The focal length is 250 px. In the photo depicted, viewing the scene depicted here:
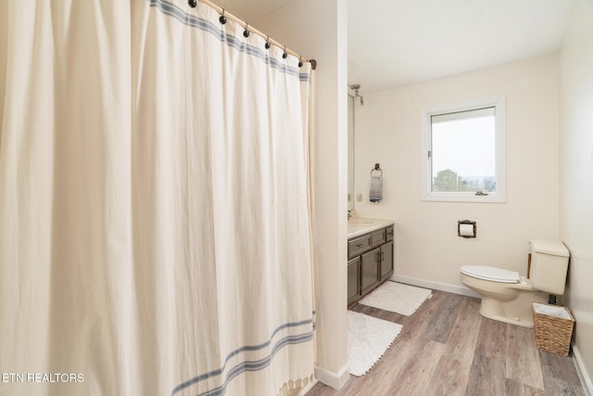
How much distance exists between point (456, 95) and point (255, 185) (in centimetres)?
283

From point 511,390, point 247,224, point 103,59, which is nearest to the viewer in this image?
point 103,59

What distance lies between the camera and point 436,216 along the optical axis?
3021 millimetres

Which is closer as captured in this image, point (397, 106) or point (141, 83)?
point (141, 83)

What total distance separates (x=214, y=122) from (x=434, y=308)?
8.99 ft

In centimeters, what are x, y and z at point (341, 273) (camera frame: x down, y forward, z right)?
(46, 156, 28)

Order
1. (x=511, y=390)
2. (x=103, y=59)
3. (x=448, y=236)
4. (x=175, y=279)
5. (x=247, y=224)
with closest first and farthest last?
(x=103, y=59), (x=175, y=279), (x=247, y=224), (x=511, y=390), (x=448, y=236)

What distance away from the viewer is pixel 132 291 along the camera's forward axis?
2.72 ft

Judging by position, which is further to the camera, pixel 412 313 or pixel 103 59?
pixel 412 313

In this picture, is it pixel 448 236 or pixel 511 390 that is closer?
pixel 511 390

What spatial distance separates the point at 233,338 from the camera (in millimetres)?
1134

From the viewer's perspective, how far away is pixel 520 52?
7.85 feet

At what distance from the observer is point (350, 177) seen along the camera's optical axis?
3.54m

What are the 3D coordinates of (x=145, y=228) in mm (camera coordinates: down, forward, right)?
(101, 838, -502)

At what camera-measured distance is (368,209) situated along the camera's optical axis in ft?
11.5

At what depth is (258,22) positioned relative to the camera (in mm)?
1846

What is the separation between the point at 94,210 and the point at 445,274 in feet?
11.1

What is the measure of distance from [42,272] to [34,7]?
670mm

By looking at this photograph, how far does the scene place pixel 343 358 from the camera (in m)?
1.60

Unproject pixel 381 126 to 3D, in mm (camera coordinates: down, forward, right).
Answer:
(-944, 3348, 1122)

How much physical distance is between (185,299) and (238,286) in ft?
0.87

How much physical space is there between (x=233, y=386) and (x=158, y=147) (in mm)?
1058

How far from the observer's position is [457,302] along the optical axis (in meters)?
2.70
